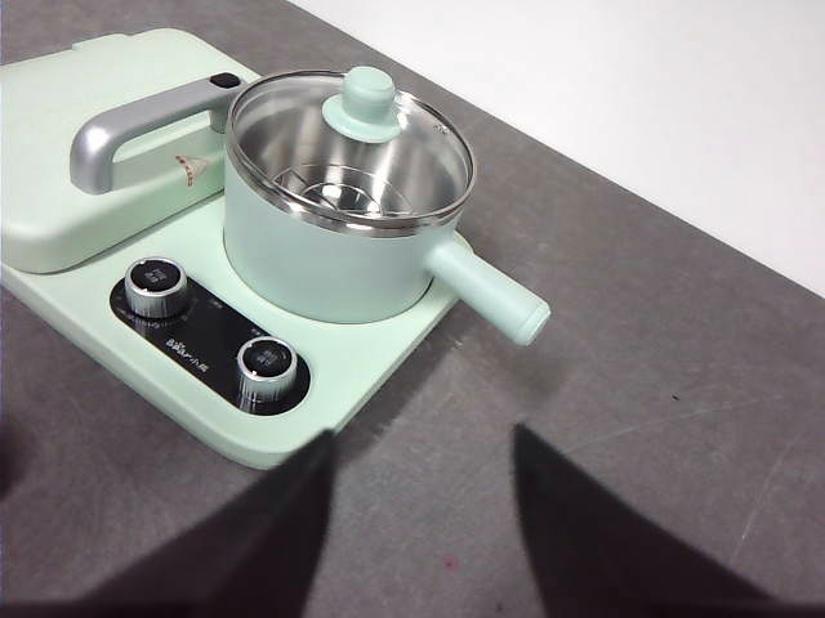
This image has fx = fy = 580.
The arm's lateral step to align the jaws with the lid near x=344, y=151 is 5 cm left.
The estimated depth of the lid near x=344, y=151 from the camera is 38 cm.
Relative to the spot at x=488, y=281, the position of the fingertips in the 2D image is lower.
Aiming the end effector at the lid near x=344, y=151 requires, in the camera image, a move up.
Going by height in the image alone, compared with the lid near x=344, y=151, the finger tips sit lower.
